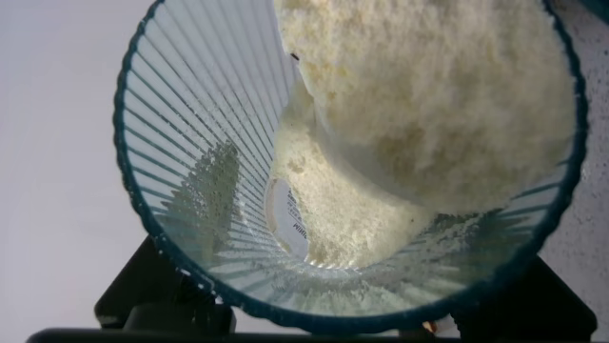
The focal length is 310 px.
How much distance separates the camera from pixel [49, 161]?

about 0.410 m

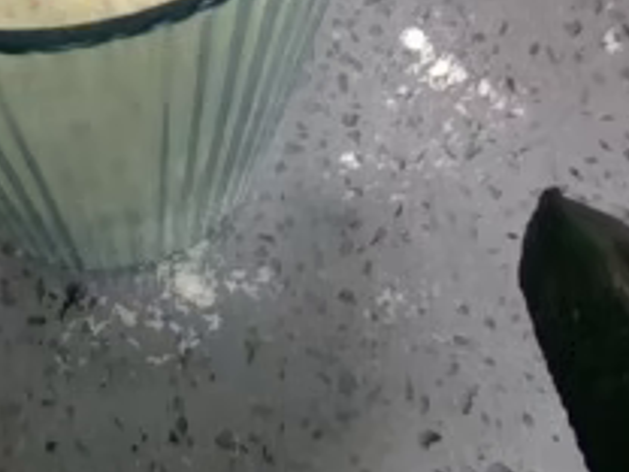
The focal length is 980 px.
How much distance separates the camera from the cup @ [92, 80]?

about 0.103 m

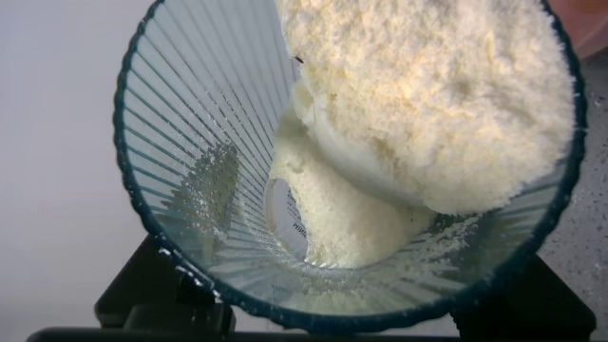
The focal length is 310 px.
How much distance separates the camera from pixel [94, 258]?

about 0.386 m

